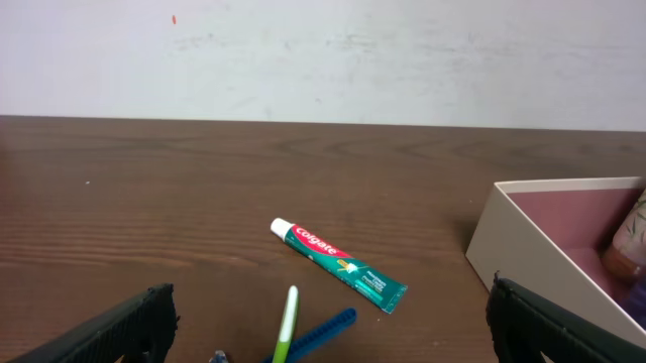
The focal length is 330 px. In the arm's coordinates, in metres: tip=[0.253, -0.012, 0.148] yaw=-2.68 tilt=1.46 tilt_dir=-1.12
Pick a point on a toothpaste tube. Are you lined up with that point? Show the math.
Toothpaste tube: pixel (366, 280)
Going straight down, the gripper lands: below the image
Offset right in the image ~ 0.048 m
Offset up in the image ~ 0.136 m
Image right, in the arm's axes = (cos(yaw), sin(yaw)) = (cos(-2.68), sin(-2.68)) = (-0.895, -0.445)
Image up, in the arm's axes = (-sin(yaw), cos(yaw)) = (0.445, -0.895)
Move = offset right * image right + offset up * image up = 0.048 * (-0.895, -0.445) + 0.136 * (0.445, -0.895) = (0.018, -0.143) m
Goal = tip + move = (0.253, -0.012) + (0.018, -0.143) = (0.271, -0.155) m
Distance to move = sqrt(0.018**2 + (-0.143)**2) = 0.144 m
Lined up (within 0.02 m)? 0.144 >= 0.02, so no
